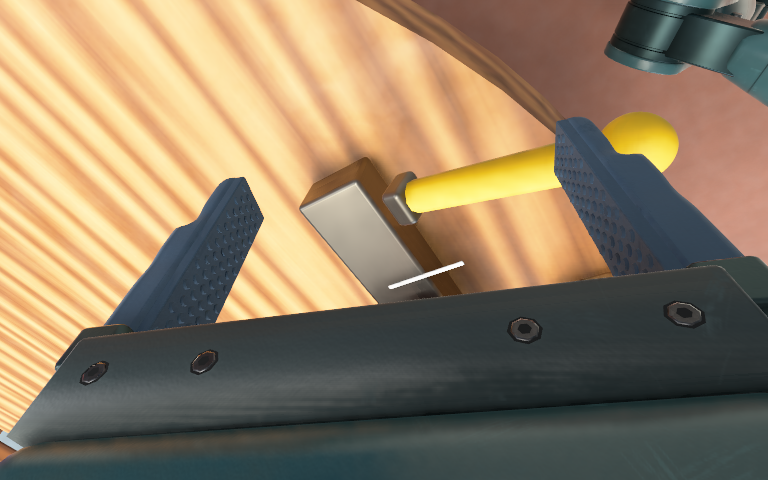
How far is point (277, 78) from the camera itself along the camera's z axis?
0.982 ft

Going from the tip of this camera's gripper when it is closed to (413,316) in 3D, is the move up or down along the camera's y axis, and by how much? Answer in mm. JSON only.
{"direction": "down", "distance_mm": 36}

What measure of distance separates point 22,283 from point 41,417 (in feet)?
2.033

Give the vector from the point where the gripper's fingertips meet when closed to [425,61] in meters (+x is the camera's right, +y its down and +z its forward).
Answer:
(0.023, -0.095, 0.124)

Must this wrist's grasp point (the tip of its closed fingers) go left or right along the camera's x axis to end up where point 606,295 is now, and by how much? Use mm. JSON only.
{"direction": "right", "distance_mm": 28}

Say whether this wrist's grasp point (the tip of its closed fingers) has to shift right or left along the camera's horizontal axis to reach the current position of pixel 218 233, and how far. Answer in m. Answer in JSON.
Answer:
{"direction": "left", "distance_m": 0.057}

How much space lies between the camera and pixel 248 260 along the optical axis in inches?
16.81

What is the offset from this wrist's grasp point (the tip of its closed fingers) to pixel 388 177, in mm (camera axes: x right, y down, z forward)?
(-1, -27, 185)

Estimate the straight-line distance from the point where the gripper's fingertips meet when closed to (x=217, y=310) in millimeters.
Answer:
76

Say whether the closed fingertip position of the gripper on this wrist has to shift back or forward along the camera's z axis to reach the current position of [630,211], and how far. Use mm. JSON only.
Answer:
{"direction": "back", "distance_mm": 58}

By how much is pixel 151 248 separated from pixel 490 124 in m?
0.369

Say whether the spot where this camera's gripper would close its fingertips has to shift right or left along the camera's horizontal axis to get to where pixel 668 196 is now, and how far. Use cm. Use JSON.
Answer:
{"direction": "right", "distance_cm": 6.1}

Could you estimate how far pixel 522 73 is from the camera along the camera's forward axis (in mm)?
988

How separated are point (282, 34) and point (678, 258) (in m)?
0.277

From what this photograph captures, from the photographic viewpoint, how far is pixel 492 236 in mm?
354

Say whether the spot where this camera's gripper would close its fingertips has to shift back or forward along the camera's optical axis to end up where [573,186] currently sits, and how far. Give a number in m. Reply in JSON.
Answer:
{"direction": "back", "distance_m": 0.025}

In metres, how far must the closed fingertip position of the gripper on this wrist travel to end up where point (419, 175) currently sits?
0.182

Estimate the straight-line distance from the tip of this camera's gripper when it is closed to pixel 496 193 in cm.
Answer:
7.2

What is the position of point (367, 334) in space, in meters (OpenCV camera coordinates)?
(-0.003, 0.015, 0.064)

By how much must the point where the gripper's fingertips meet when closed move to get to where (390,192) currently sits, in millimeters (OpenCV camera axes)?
(-1, -3, 86)
